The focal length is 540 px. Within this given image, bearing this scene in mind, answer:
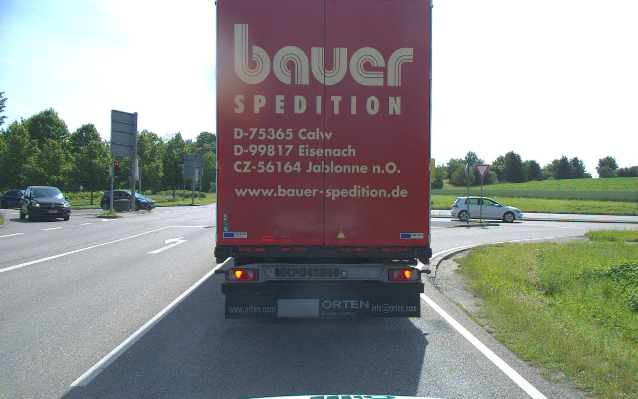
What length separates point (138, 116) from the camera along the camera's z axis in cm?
3610

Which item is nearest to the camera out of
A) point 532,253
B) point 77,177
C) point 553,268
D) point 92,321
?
point 92,321

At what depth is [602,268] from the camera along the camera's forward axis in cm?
1156

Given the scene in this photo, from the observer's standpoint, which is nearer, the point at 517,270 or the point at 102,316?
the point at 102,316

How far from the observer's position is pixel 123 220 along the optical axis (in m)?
27.2

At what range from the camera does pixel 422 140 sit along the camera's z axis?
6.33 meters

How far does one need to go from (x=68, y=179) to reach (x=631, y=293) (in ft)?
243

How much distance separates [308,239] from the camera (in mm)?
6308

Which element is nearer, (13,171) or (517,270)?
(517,270)

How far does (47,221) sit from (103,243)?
1358 centimetres

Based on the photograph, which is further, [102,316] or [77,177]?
[77,177]

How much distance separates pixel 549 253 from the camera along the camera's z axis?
1520cm

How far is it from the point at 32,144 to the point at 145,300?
261ft

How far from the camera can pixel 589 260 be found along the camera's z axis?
12.9 meters

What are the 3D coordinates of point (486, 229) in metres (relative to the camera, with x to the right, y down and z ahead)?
(7.79, 1.52, 25.69)

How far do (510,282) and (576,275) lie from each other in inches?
122

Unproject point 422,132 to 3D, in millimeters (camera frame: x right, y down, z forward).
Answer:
(1159, -720, 6322)

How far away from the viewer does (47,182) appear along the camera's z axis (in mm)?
72759

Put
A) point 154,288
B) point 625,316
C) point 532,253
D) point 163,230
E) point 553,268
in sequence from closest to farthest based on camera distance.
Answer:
point 625,316 < point 154,288 < point 553,268 < point 532,253 < point 163,230

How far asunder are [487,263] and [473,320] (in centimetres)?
666

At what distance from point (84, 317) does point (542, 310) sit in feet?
19.7

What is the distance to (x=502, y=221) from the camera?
3216cm

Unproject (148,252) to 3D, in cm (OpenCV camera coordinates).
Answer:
(-452, 137, 1379)
